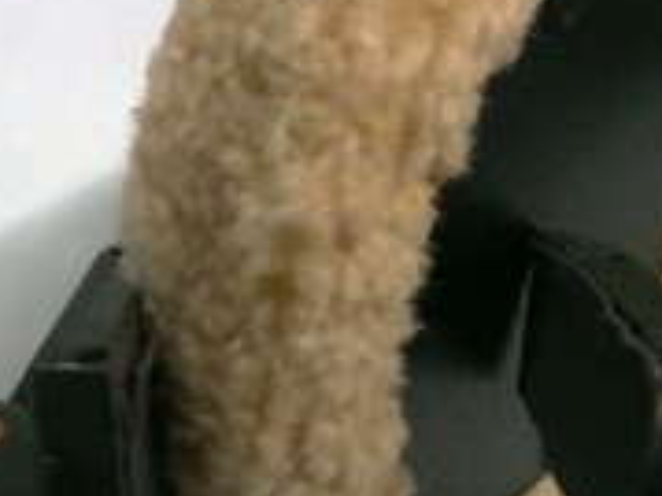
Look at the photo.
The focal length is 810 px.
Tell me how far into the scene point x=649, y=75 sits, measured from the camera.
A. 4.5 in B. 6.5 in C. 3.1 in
A
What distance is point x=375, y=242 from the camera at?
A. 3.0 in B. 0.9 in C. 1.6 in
A
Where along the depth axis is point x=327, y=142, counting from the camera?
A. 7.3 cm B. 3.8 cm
A
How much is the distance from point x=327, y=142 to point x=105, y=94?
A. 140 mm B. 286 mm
A
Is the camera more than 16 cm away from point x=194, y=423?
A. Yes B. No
B
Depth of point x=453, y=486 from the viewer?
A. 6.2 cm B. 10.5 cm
B
